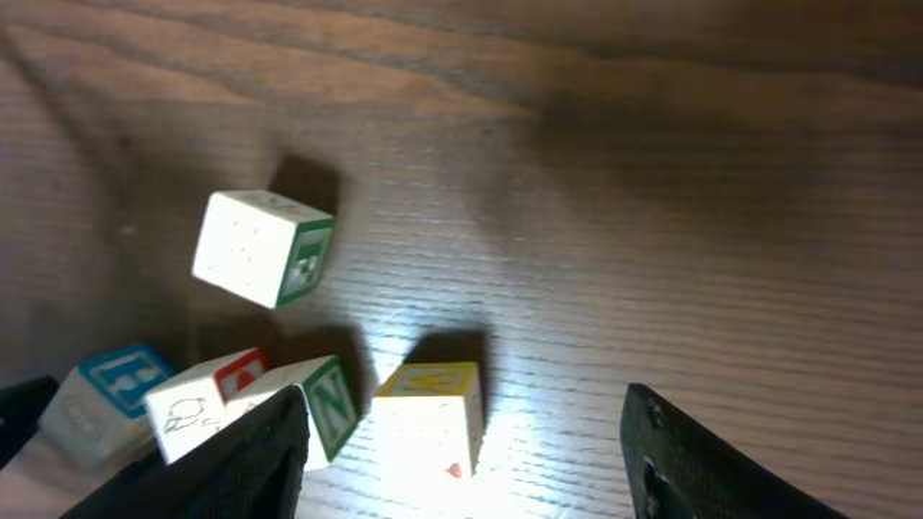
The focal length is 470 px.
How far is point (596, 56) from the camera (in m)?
0.149
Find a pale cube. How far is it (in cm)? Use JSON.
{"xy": [188, 402], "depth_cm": 16.2}
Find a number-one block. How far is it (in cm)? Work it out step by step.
Position in the image: (264, 237)
Edge pixels: (202, 227), (322, 267)
Size in pixels = sqrt((322 - 202)^2 + (267 - 227)^2) = 126 px
Actual size: about 4.0 cm
Depth = focal length * actual size / size in pixels = 470 * 4.0 / 126 = 14.9 cm
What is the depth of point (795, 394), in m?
0.152
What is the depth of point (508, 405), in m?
0.170
